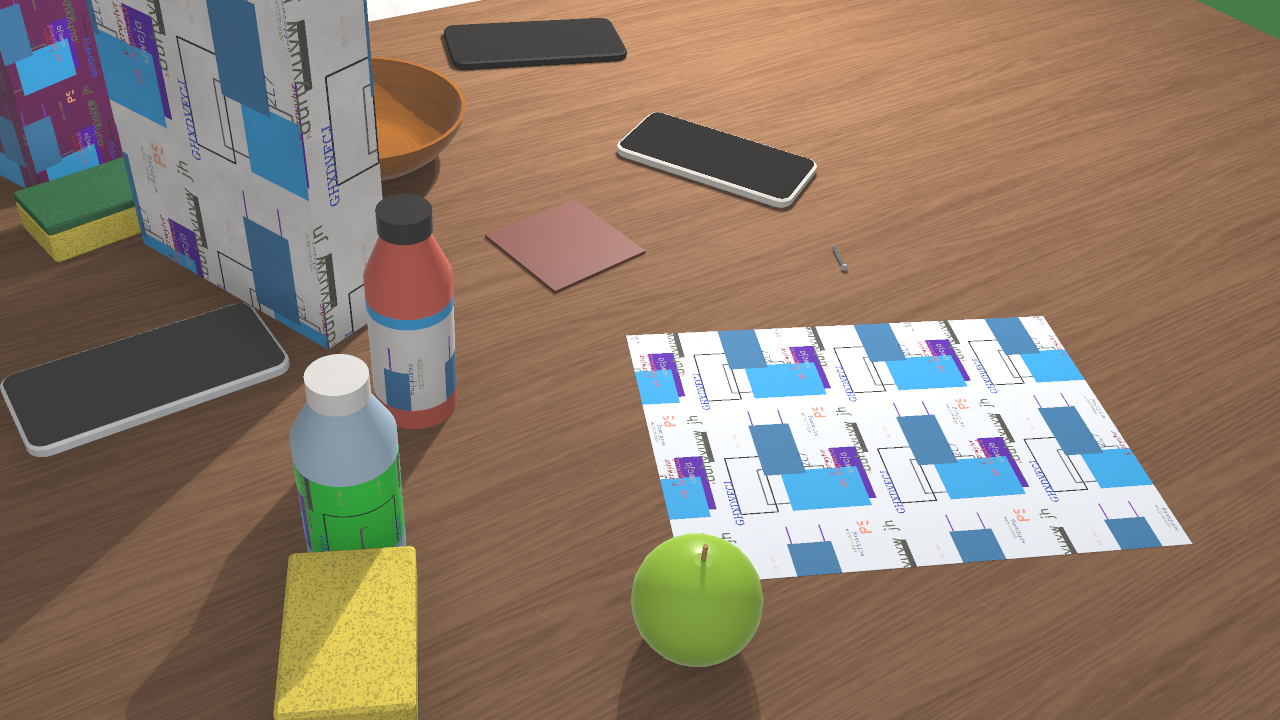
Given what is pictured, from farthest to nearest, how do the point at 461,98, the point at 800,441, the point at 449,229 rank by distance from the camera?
the point at 461,98 → the point at 449,229 → the point at 800,441

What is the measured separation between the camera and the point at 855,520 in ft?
2.24

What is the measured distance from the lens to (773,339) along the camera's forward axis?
0.80 meters

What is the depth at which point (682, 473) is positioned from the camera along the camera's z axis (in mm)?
703

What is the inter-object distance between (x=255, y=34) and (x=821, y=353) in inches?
15.67

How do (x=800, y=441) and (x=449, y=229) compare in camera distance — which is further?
(x=449, y=229)

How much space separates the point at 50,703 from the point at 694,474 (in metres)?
0.35

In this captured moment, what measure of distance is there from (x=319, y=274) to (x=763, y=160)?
1.289 ft

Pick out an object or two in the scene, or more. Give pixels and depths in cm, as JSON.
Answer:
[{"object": "bottle", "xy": [410, 315], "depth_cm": 66.0}]

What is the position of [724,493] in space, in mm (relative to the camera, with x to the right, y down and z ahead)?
(49, 77, 693)

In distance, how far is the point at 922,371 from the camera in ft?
2.59

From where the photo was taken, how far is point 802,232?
2.967ft

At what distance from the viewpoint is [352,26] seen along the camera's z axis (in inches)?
26.02

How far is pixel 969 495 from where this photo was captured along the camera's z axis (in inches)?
27.78

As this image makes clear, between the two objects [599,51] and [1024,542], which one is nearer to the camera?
[1024,542]

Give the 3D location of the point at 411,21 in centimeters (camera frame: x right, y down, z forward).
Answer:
(-21.4, -31.8, 112.8)

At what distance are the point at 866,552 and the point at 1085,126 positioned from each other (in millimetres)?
574

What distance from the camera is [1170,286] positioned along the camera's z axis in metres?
0.89
